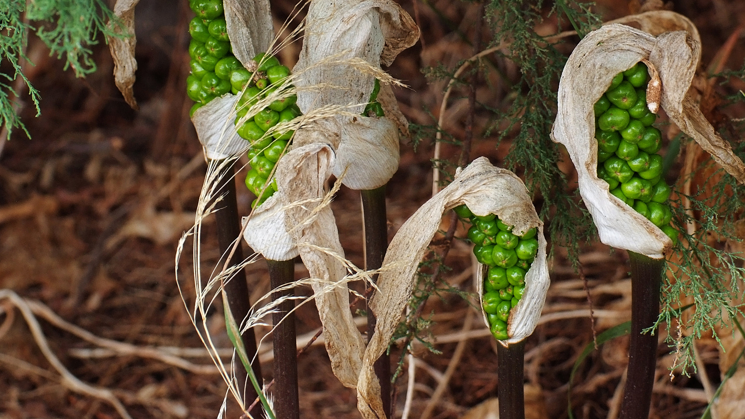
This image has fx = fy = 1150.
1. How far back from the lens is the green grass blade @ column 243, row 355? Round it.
Depth: 41 cm.
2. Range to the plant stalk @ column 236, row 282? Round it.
46 cm or so.
